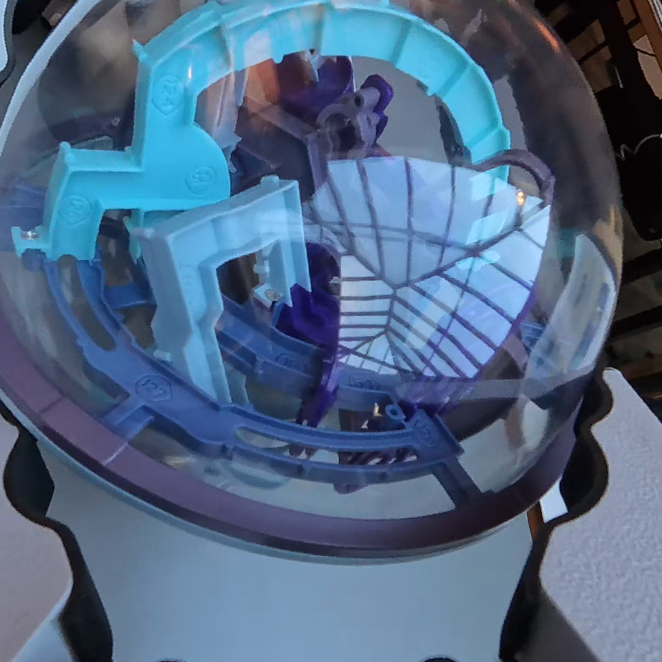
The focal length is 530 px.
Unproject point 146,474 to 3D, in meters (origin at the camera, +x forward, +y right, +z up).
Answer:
(0.091, -0.033, -0.027)

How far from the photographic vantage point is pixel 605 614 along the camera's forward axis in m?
0.06

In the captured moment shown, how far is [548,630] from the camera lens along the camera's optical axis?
0.06 m

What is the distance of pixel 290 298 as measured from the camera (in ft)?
0.32

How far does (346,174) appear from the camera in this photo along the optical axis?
103mm

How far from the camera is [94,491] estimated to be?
0.584 feet

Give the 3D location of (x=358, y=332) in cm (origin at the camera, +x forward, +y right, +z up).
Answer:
(9.9, 0.5, -0.1)

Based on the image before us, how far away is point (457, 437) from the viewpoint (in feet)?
0.34

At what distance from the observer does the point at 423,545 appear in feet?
0.32

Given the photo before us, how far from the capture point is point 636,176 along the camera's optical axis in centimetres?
177.3

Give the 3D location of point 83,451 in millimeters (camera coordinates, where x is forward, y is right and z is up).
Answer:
(90, -44, -22)

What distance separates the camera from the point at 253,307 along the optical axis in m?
0.10
